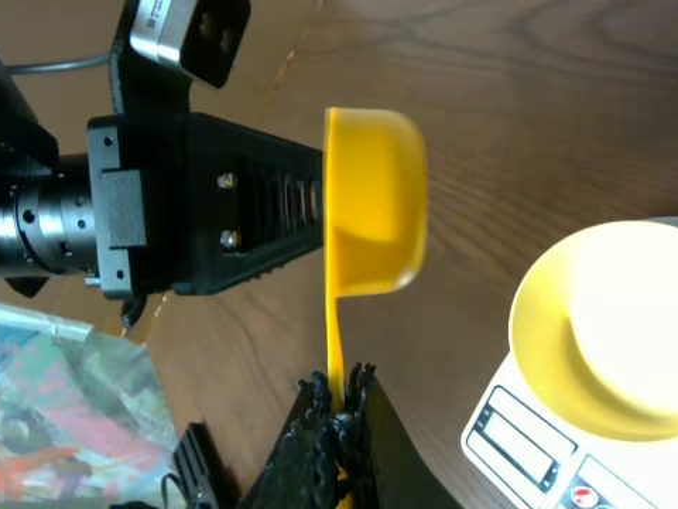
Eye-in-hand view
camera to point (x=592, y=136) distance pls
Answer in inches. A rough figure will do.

15 in

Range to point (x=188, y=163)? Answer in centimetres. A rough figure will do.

16 cm

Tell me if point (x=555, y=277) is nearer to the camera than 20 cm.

No

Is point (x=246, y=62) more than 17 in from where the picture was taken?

Yes

